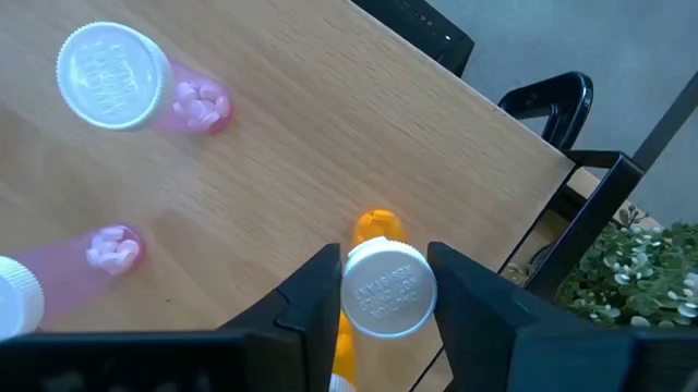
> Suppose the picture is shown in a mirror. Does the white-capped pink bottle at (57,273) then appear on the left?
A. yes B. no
B
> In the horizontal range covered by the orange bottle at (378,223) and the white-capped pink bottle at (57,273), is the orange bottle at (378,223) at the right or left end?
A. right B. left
A
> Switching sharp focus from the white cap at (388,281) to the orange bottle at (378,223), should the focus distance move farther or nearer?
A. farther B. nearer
A
